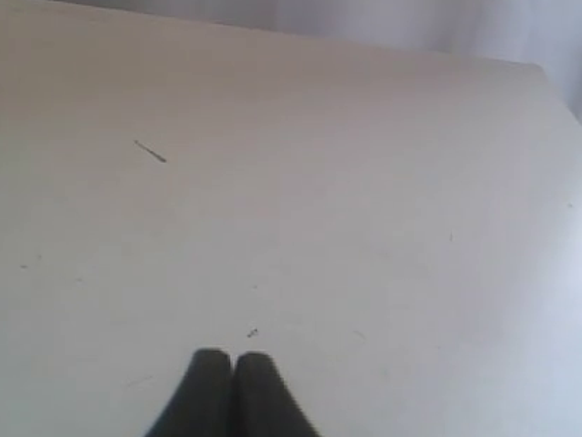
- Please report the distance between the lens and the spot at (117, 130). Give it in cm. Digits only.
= 50.1
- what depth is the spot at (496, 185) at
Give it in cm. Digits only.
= 51.4
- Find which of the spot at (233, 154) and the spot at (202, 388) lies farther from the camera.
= spot at (233, 154)
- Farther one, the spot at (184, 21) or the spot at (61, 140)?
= spot at (184, 21)
